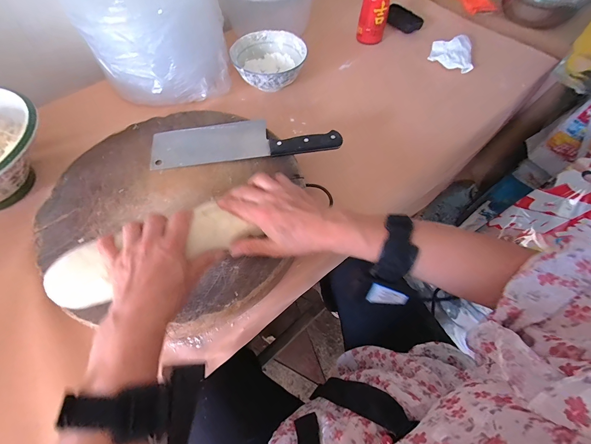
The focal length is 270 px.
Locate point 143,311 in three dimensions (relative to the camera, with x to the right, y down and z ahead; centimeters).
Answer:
(-13.1, 7.7, 23.6)

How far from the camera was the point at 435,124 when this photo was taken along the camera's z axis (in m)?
0.686

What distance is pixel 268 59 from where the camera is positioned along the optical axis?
0.586m

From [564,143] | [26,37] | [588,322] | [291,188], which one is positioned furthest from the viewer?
[564,143]

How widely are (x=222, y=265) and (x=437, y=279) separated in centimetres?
24.4

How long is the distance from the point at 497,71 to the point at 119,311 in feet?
2.558

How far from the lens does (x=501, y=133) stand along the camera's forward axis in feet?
2.314

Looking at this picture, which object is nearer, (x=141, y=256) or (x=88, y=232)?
(x=141, y=256)

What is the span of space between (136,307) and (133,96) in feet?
1.557

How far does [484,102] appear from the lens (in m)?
0.637

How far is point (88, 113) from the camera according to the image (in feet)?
1.741

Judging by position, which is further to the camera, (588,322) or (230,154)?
(230,154)

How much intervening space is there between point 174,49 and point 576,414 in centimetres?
61.8

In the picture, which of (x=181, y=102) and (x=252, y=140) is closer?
(x=252, y=140)

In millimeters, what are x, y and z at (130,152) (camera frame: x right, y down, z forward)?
(-257, -109, 428)

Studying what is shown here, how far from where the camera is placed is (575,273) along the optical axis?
213mm

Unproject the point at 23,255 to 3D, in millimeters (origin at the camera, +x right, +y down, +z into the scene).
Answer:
(-377, 46, 380)

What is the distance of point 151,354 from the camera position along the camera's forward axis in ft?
0.730

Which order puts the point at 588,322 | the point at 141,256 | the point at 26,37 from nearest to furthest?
the point at 588,322, the point at 141,256, the point at 26,37

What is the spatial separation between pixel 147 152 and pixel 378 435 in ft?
1.549

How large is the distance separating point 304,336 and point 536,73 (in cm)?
96.3

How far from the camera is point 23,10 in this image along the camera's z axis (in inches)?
19.37

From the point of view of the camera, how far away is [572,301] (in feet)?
0.680
